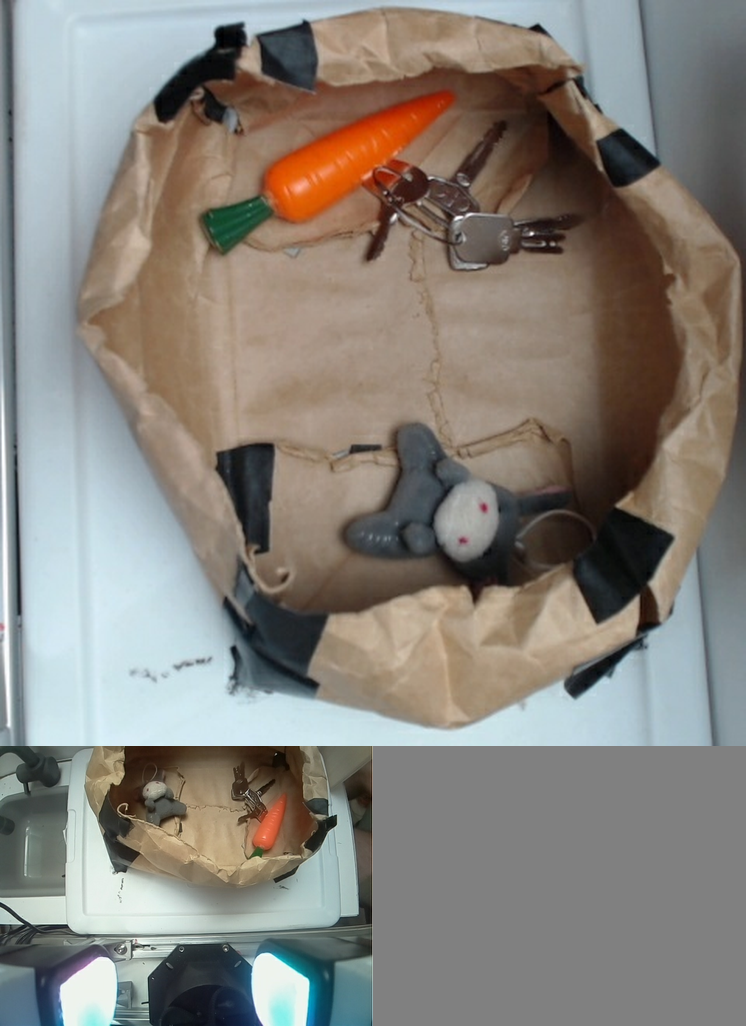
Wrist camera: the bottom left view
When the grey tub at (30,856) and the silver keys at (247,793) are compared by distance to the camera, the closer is the silver keys.
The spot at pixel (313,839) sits 16.5cm from the camera.
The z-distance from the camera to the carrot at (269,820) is 26.5cm.
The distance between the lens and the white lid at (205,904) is 28.1cm.
